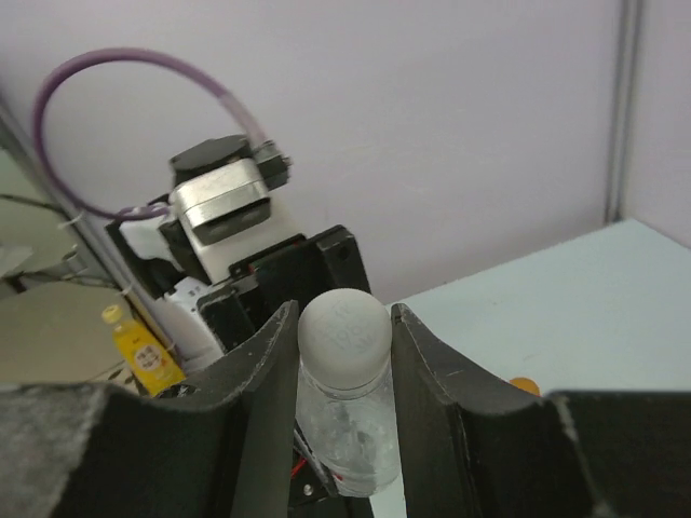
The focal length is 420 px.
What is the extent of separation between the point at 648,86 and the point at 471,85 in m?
0.32

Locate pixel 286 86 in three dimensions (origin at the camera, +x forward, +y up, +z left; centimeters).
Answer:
(68.9, 28.6, 10.4)

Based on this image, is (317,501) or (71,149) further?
(71,149)

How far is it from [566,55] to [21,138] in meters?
0.91

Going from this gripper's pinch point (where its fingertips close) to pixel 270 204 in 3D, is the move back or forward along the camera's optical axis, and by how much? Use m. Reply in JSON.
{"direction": "forward", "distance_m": 0.085}

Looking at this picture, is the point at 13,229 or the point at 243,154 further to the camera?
the point at 13,229

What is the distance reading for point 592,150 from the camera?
0.85 meters

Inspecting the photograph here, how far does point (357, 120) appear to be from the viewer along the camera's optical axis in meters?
0.74

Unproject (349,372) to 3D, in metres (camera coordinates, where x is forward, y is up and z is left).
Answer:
(0.134, -0.035, 0.000)

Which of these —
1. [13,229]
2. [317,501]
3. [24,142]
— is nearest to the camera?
[317,501]

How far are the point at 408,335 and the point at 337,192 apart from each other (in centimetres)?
71.1

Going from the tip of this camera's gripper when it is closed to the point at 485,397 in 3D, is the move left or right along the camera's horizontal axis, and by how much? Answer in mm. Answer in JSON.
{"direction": "right", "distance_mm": 23}

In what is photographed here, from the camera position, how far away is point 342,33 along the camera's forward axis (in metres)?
0.66

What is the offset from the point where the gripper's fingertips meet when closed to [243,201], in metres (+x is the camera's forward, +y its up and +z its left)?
(0.064, 0.047, 0.053)

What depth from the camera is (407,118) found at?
75.3 cm

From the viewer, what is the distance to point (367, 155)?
775 millimetres

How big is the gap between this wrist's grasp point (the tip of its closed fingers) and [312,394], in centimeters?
3.6

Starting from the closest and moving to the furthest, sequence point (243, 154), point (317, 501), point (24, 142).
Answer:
point (243, 154)
point (317, 501)
point (24, 142)

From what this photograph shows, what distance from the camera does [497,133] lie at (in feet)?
2.61

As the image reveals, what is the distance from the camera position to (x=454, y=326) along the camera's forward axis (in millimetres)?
791

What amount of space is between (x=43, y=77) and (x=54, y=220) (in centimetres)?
22.2

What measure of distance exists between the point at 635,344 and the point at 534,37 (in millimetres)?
536

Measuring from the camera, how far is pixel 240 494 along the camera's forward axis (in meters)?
0.07

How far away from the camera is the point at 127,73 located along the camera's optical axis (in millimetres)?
628

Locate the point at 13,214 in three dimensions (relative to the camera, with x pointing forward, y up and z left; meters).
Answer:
(0.676, 0.077, 0.546)

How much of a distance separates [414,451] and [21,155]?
0.78 meters

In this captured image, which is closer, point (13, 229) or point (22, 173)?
point (22, 173)
